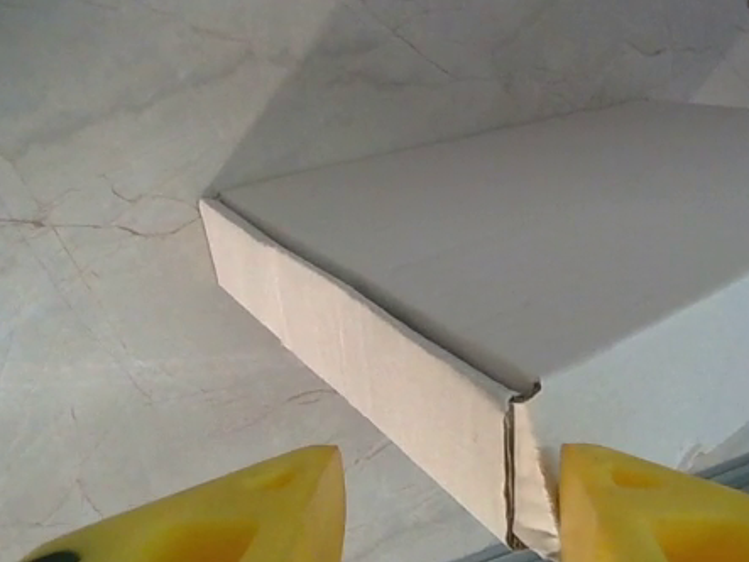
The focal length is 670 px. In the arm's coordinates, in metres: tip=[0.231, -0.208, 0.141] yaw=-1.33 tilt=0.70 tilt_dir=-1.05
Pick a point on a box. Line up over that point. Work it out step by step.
Box: at (624, 276)
Where the gripper would land: (167, 262)
Error right in the picture: about 0.048 m
Error up in the picture: about 0.017 m (as if seen from straight overhead; perspective puts the point's pixel below the landing spot)
Picture right, in the arm's axes = (cos(yaw), sin(yaw)) = (cos(-1.33), sin(-1.33)) = (0.238, -0.971)
Picture up, in the arm's axes = (-sin(yaw), cos(yaw)) = (0.971, 0.238)
Move = error right * picture right + error up * picture up = 0.048 * (0.238, -0.971) + 0.017 * (0.971, 0.238) = (0.028, -0.043) m
Target = tip + move = (0.231, -0.208) + (0.028, -0.043) = (0.259, -0.251) m
Length of the move = sqrt(0.028^2 + (-0.043)^2) = 0.051 m
Lined up before moving (within 0.02 m)? 0.051 >= 0.02, so no
